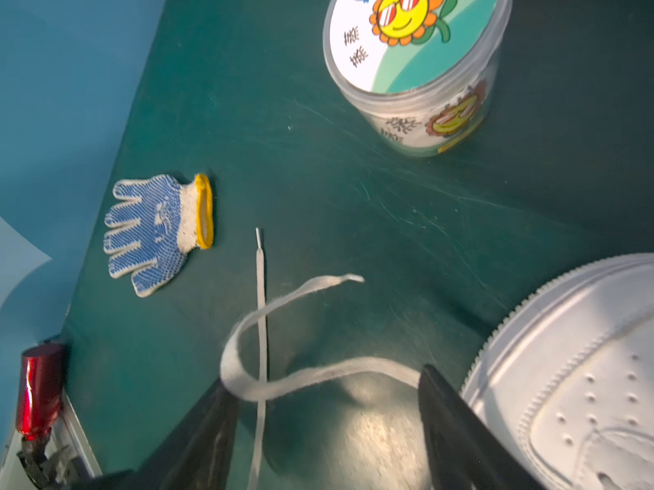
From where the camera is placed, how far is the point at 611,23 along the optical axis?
0.484 ft

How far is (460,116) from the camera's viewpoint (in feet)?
0.48

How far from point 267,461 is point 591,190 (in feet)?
0.99

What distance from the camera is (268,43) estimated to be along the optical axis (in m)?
0.26

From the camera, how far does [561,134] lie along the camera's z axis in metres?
0.16

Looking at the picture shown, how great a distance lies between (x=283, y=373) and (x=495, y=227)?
196mm

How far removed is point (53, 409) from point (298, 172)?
52.3 cm

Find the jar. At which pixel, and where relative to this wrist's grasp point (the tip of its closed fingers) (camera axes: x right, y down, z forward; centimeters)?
(429, 119), offset (5.6, -10.5, 4.3)

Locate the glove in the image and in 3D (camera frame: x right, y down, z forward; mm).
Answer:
(153, 229), at (-214, -19, 336)

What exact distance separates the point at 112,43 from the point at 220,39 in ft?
0.67

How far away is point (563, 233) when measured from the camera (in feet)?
0.52

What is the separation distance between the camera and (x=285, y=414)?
0.24 m

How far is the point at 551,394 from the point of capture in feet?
0.42

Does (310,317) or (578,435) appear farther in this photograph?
(310,317)

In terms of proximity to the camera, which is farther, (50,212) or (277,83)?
(50,212)

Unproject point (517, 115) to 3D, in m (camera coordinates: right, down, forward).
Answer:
(0.119, -0.076, 0.168)

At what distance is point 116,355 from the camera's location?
374 millimetres

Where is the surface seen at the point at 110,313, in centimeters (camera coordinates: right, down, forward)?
(-30.1, 8.8, 38.5)

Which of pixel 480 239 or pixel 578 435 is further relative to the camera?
pixel 480 239
